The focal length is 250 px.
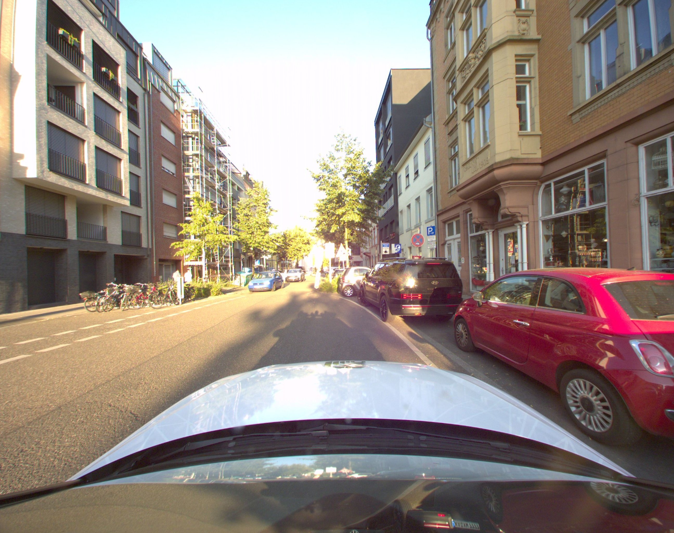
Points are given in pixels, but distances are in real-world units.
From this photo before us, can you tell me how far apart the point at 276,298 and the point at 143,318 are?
215 inches

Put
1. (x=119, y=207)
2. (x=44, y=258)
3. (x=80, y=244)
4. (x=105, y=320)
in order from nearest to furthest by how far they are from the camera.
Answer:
(x=105, y=320), (x=44, y=258), (x=80, y=244), (x=119, y=207)

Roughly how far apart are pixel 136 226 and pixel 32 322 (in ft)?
35.5

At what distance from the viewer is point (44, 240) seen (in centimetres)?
1204

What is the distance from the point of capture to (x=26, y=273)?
37.0 feet

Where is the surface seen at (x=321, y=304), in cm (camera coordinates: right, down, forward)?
(-84, 157, 1029)

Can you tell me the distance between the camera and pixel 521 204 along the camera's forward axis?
26.1 feet

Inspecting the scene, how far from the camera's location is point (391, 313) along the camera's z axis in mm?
6623

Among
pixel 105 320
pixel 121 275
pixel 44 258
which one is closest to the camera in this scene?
pixel 105 320

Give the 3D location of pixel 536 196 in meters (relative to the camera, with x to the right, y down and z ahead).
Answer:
(6.13, -2.12, 7.94)

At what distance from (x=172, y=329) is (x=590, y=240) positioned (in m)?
11.6

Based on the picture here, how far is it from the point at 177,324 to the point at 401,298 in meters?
6.42

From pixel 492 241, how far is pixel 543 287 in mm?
7622

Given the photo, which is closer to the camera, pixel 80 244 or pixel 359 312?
pixel 359 312

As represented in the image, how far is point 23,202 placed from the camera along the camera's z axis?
11260 millimetres

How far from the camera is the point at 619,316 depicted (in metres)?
2.22

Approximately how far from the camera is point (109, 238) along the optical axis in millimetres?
15632

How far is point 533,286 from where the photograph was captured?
306 centimetres

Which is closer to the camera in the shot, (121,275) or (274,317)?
(274,317)

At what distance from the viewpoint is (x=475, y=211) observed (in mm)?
9679

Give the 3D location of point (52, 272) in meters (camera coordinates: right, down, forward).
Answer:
(-14.79, 0.36, 12.89)

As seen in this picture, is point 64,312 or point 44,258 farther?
point 44,258

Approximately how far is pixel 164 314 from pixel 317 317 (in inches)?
241
